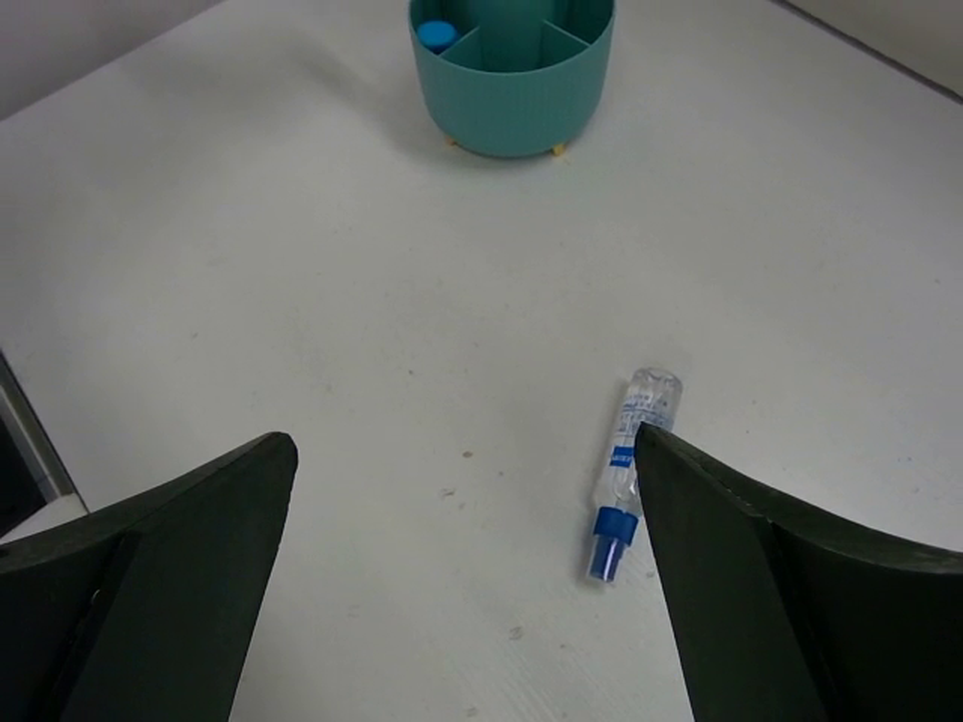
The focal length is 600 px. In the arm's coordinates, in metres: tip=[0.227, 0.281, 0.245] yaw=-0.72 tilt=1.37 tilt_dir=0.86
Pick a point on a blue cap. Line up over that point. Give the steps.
Blue cap: at (437, 33)
Where the gripper would land: (500, 582)
Offset right in the picture ≈ -0.030 m
Offset up in the picture ≈ 0.329 m
Picture right, in the arm's axes = (cos(yaw), sin(yaw)) = (cos(-0.72), sin(-0.72)) = (0.752, -0.659)
Picture up, in the arm's axes = (-sin(yaw), cos(yaw)) = (0.659, 0.752)
Move = offset right × picture right + offset up × picture up = -0.030 × (0.752, -0.659) + 0.329 × (0.659, 0.752) = (0.194, 0.267) m
New position = tip + move = (0.227, 0.281) + (0.194, 0.267) = (0.421, 0.548) m
Length of the move = √(0.194² + 0.267²) = 0.330 m
Lined up already (within 0.02 m)? 0.330 ≥ 0.02, so no
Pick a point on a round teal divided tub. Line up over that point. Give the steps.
Round teal divided tub: at (513, 91)
Where the gripper would land: (500, 582)
Offset right in the picture ≈ 0.020 m
Offset up in the picture ≈ 0.301 m
Picture right, in the arm's axes = (cos(yaw), sin(yaw)) = (cos(-0.72), sin(-0.72)) = (0.752, -0.659)
Picture up, in the arm's axes = (-sin(yaw), cos(yaw)) = (0.659, 0.752)
Move = offset right × picture right + offset up × picture up = 0.020 × (0.752, -0.659) + 0.301 × (0.659, 0.752) = (0.213, 0.213) m
New position = tip + move = (0.227, 0.281) + (0.213, 0.213) = (0.440, 0.494) m
Length of the move = √(0.213² + 0.213²) = 0.301 m
Lined up already (within 0.02 m)? 0.301 ≥ 0.02, so no
